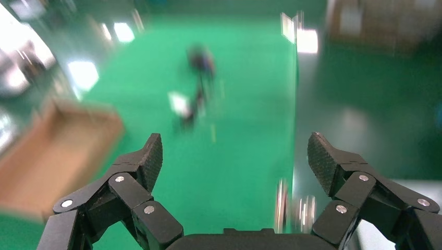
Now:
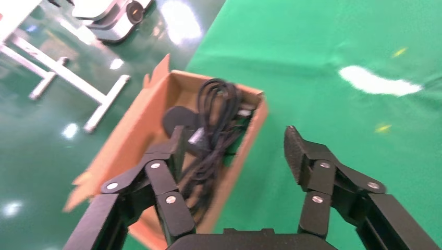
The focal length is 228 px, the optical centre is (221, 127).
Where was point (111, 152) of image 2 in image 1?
out of view
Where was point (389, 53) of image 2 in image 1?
[193, 85]
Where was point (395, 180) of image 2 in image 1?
[187, 146]
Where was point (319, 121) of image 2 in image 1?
[153, 121]
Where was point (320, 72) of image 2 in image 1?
[157, 95]
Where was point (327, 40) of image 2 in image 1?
[163, 78]
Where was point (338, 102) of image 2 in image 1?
[164, 111]
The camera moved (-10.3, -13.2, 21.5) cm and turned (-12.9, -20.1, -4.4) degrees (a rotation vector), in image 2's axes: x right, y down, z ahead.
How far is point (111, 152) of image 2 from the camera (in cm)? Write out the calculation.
Match in image 1: out of view, so can't triangulate
Depth by eye ≈ 36.1 cm
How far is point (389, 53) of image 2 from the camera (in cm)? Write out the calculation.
Match in image 1: (193, 85)
Lens distortion: small
With the camera's turn undone = (193, 85) rotated by (12.9, 20.1, 4.4) degrees = (281, 28)
Parallax in x = 281 - 389 = -108 px
Pixels from centre = 281 - 221 = 60 px
Depth = (focal length * move right - pixels from centre * move ahead) / parallax = (228 * (-10.3) - 60 * 21.5) / (-108) = (-2348.4 - 1290) / (-108) = -3638.4 / (-108) = 33.7 cm
